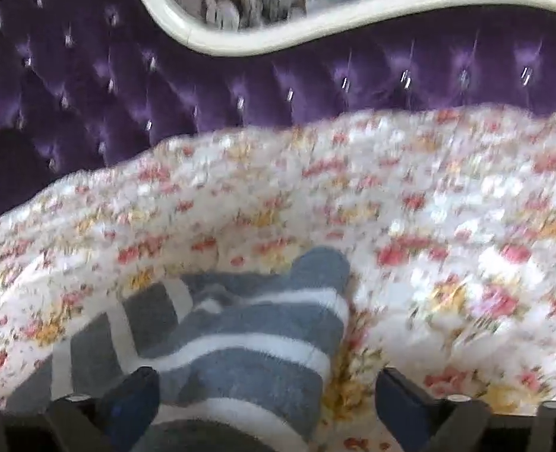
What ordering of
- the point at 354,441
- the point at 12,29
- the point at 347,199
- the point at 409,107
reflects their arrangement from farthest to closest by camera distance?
1. the point at 12,29
2. the point at 409,107
3. the point at 347,199
4. the point at 354,441

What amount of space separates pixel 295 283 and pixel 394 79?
48.3 cm

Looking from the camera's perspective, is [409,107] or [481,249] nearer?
[481,249]

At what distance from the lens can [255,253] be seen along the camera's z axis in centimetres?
33.3

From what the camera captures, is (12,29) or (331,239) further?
(12,29)

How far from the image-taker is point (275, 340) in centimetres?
18.4

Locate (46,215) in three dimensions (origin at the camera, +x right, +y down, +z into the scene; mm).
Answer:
(-335, -21, 582)

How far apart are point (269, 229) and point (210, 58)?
0.48 metres

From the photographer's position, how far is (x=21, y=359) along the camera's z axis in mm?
291

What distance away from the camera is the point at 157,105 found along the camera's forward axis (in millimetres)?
767

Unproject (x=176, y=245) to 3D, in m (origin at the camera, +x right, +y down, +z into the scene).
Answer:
(-0.090, 0.016, 0.386)

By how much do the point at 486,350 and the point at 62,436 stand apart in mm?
196

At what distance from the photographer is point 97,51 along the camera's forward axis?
0.74m

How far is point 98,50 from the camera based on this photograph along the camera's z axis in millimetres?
738

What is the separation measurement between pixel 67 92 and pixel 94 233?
1.512 feet

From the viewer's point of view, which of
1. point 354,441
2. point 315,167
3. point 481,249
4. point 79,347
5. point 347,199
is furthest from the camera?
point 315,167

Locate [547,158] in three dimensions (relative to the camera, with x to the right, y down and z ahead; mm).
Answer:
(270, -74, 383)

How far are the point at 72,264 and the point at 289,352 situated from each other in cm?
29.9

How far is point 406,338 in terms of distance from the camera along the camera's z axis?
22.1 centimetres

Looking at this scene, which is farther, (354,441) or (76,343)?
(76,343)

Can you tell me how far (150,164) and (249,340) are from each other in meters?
0.53

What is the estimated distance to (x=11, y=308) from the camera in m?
0.35

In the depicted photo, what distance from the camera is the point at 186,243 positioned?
0.38 meters
